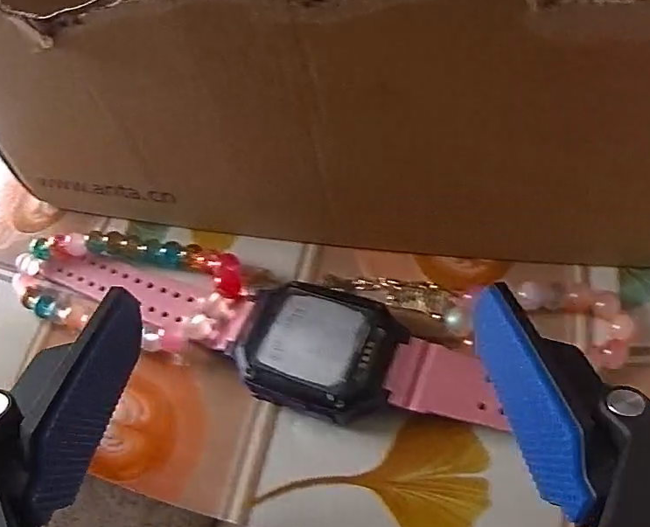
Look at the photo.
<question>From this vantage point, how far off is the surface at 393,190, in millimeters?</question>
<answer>162mm</answer>
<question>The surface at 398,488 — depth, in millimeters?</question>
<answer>144mm</answer>
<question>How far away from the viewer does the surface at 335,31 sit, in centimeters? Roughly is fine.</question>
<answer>12cm</answer>
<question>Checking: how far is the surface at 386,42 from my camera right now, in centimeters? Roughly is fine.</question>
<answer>12cm</answer>
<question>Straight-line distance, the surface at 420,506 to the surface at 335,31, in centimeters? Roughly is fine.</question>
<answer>13cm</answer>
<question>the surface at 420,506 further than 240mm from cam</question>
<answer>No</answer>
